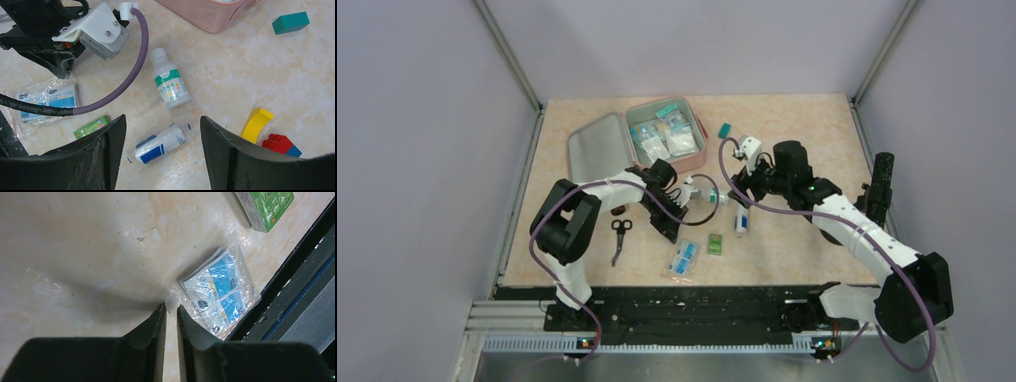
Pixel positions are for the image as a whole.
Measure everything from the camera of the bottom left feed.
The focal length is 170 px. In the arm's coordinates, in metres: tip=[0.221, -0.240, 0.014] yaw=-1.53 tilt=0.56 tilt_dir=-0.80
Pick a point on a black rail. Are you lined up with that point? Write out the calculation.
Black rail: at (300, 271)
Going straight down, the gripper lands at: (167, 305)
Offset right in the picture: about 0.209 m
Offset up in the picture: about -0.007 m (measured parallel to the ground, though from here the point appears above the landing spot)
Picture right, in the arm's axes = (cos(yaw), sin(yaw)) = (cos(-1.53), sin(-1.53)) = (0.041, -0.999)
Picture up, in the arm's axes = (-sin(yaw), cos(yaw)) = (0.999, 0.041)
Move = offset right * picture right + offset up * picture up = 0.209 * (0.041, -0.999) + (-0.007) * (0.999, 0.041) = (0.002, -0.209) m
Target = tip + move = (0.221, -0.240) + (0.002, -0.209) = (0.223, -0.449) m
Length of the move = sqrt(0.002^2 + (-0.209)^2) = 0.209 m
Lined up (within 0.02 m)? 0.209 >= 0.02, so no
